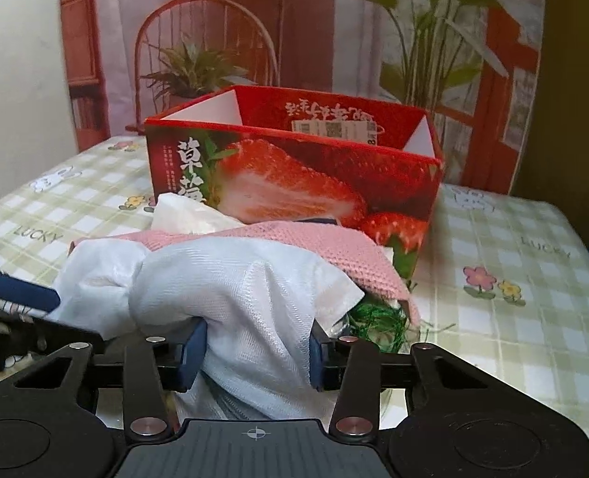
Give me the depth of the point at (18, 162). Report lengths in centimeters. 93.4
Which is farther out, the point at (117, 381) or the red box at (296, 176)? red box at (296, 176)
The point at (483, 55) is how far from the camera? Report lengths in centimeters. 49.6
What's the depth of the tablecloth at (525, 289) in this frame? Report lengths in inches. 13.3
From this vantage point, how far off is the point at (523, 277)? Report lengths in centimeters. 35.5
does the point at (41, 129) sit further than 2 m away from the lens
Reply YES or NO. NO
